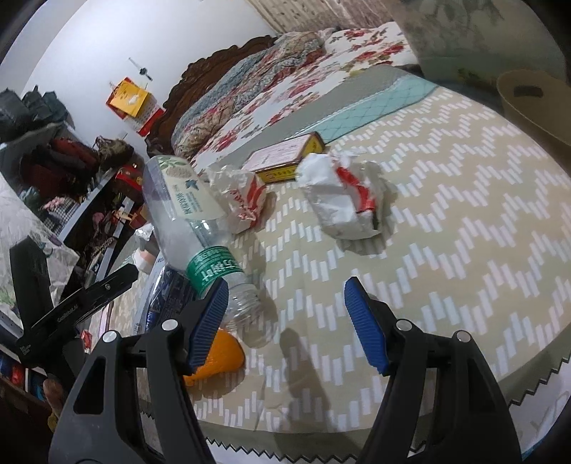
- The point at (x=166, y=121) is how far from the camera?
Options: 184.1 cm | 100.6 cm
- 184.1 cm
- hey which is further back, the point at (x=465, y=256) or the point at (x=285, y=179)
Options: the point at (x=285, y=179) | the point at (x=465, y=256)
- the point at (x=285, y=179)
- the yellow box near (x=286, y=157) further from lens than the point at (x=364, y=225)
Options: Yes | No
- Yes
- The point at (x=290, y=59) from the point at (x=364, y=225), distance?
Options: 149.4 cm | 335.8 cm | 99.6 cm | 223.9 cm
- 149.4 cm
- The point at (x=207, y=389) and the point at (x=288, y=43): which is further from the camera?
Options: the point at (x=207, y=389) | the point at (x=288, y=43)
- the point at (x=288, y=43)
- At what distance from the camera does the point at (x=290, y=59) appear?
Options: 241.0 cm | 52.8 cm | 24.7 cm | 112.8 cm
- 112.8 cm
